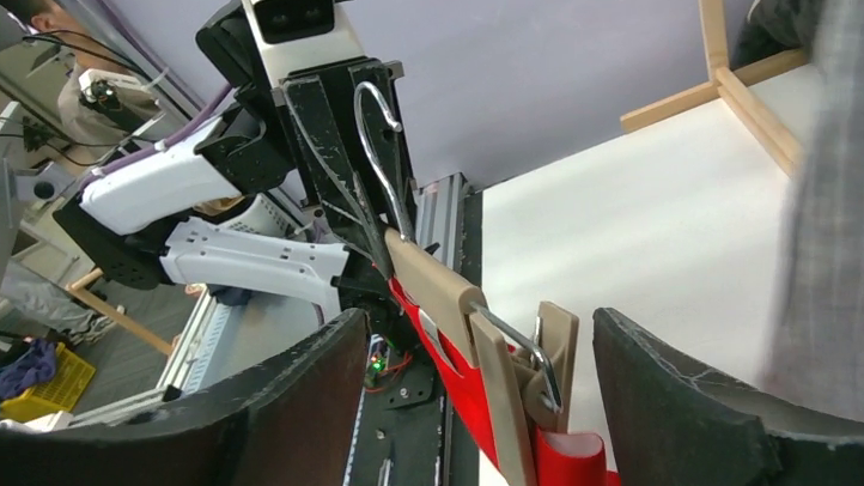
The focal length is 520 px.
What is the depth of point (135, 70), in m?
0.707
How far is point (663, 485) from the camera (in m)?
0.089
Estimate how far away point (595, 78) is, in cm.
73.9
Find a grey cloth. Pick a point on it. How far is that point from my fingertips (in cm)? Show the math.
Where the fingertips would meet: at (479, 317), depth ≈ 15.0 cm
Grey cloth: at (30, 292), depth ≈ 290.1 cm
Ahead = object depth - fingertip depth = 290.1 - 15.0 = 275.1 cm
Right of the fingertips ≈ -256.9 cm
Down from the fingertips ≈ 17.3 cm
Total distance = sqrt(ahead^2 + right^2 + down^2) = sqrt(275.1^2 + (-256.9)^2 + 17.3^2) = 376.8 cm
